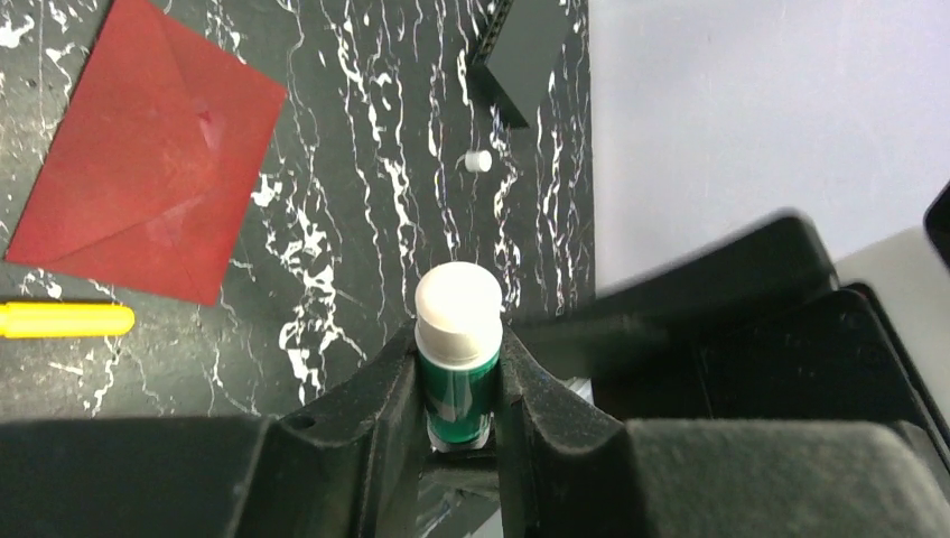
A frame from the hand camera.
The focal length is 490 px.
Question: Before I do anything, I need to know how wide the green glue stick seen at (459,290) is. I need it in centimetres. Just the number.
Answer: 1.7

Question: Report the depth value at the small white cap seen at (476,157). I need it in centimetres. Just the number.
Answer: 50.8

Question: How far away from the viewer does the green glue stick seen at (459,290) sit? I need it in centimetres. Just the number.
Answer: 9.9

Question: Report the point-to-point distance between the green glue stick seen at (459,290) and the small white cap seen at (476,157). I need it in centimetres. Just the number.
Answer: 42.9

